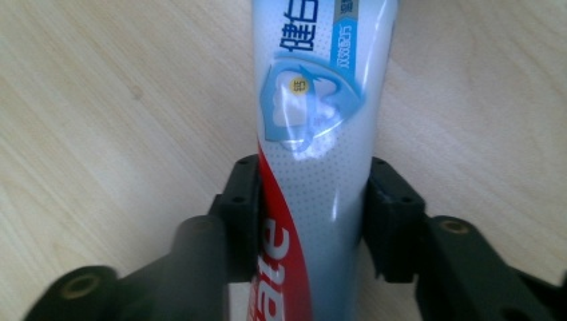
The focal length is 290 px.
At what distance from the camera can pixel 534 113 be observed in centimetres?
9.8

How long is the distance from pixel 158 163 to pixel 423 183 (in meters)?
0.106

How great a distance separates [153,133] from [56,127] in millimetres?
49

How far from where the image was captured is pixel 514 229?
0.101 metres

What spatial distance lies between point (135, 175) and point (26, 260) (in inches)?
2.89

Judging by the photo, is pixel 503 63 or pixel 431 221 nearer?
pixel 431 221

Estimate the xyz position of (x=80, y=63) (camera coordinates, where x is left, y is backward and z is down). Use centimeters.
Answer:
(9.0, -12.9, -4.3)

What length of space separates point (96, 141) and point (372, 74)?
12.0cm

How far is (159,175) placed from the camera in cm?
12.4

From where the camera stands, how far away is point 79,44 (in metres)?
0.128

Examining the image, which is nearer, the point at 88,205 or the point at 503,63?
the point at 503,63

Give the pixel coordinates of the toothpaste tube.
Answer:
[314, 154]

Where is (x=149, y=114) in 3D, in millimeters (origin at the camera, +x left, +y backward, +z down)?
(57, -124, -20)

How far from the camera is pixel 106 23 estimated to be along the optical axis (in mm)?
126

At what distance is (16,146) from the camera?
0.137 metres

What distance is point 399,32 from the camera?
10.5cm

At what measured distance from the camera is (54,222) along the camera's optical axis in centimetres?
13.5

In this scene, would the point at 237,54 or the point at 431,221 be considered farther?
the point at 237,54
